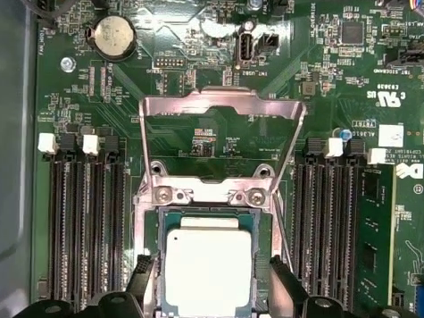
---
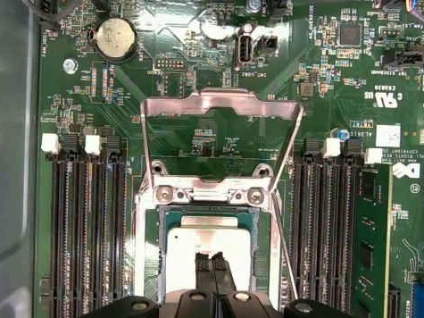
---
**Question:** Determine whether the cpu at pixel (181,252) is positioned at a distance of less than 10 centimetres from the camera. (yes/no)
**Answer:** No.

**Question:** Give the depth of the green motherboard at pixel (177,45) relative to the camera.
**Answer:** The camera is 18.4 centimetres from the green motherboard at pixel (177,45).

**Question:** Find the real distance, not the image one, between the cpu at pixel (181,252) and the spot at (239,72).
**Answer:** Estimated: 9.8 centimetres.

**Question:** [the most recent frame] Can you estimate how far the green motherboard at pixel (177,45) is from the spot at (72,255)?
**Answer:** Roughly 12.3 centimetres in a straight line.

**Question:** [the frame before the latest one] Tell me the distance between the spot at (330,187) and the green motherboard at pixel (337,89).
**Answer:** That's roughly 5.1 centimetres.

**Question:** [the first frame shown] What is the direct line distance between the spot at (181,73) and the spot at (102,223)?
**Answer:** Roughly 8.7 centimetres.

